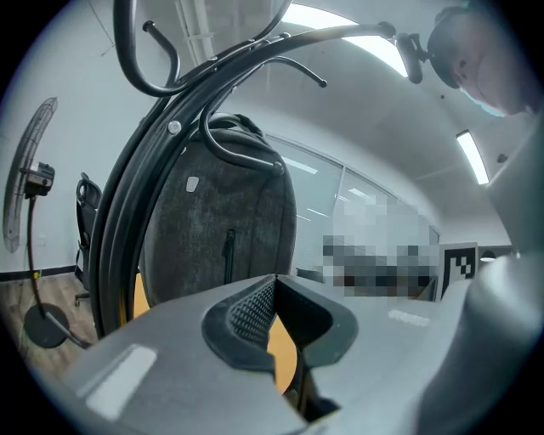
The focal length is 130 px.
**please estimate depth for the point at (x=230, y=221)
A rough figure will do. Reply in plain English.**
In camera coordinates, the point at (x=230, y=221) has a depth of 8 inches.

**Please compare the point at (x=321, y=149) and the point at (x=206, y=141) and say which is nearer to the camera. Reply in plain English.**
Depth-wise, of the point at (x=321, y=149) and the point at (x=206, y=141), the nearer is the point at (x=206, y=141).

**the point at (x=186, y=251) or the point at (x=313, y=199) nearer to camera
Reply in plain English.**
Of the point at (x=313, y=199) and the point at (x=186, y=251), the one nearer the lens is the point at (x=186, y=251).

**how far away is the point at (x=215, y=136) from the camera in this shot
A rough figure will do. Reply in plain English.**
From the viewpoint of this photo, the point at (x=215, y=136) is 6 inches away.

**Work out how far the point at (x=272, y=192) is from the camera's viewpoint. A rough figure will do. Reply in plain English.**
From the viewpoint of this photo, the point at (x=272, y=192) is 7 inches away.

